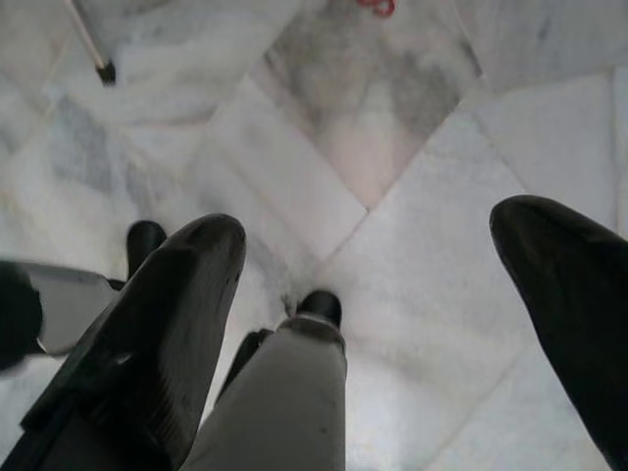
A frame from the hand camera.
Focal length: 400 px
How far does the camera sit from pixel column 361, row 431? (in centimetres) I'd estimate 62.6 centimetres.
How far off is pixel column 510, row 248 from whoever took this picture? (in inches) Pixel column 510, row 248 sits about 3.6 inches away.
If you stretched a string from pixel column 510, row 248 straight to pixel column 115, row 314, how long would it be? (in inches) It comes to 3.3 inches.
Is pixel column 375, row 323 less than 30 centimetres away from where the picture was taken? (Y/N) N.
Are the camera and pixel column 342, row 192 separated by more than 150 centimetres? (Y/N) N.
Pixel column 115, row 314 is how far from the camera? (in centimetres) Approximately 6.0 centimetres.
